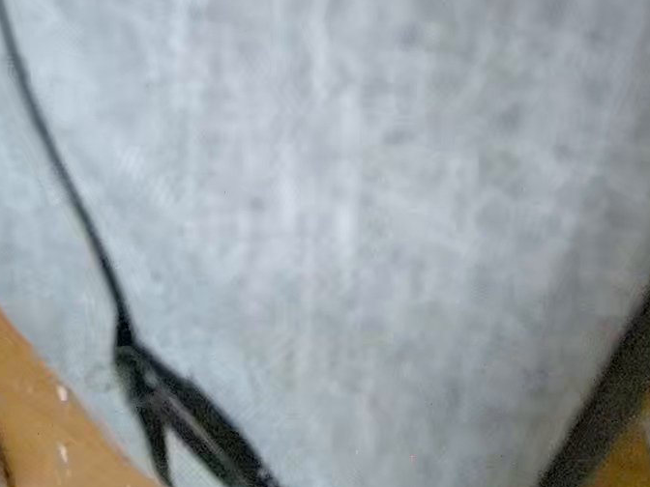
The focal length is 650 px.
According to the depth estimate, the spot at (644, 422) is 0.081 meters from the camera.
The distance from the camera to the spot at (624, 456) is 0.084 meters.
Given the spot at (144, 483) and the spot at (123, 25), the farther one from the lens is the spot at (144, 483).
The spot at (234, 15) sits 0.068 meters from the camera.
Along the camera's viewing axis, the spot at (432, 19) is 0.056 meters out.
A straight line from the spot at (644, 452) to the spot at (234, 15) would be 0.071 meters long.
